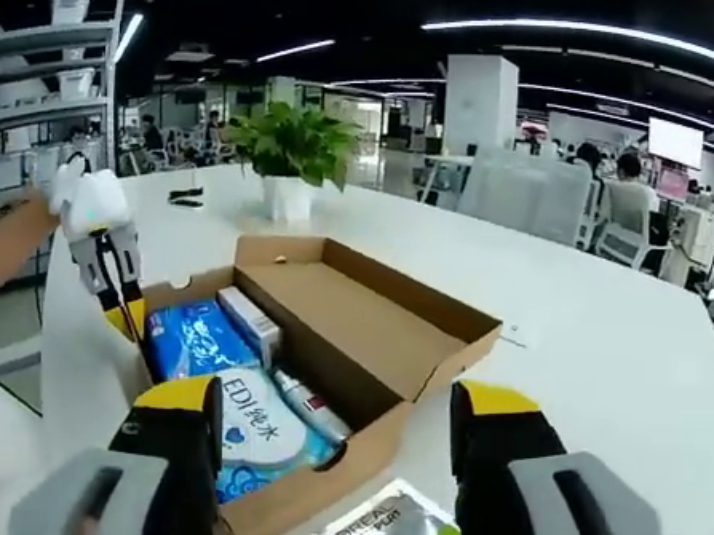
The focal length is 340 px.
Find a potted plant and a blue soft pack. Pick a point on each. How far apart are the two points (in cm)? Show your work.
Potted plant: at (296, 149), depth ≈ 84.2 cm
Blue soft pack: at (194, 337), depth ≈ 32.3 cm
Offset across the image ≈ 32.8 cm
Depth offset = 84.2 - 32.3 = 51.9 cm
Straight-line distance = √(offset across the image² + depth offset²) = √(32.8² + 51.9²) = 61.4 cm
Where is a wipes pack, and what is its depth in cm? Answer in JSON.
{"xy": [264, 441], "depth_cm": 20.3}
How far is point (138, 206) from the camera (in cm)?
101.7
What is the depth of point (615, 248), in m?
1.702
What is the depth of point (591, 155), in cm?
220.1
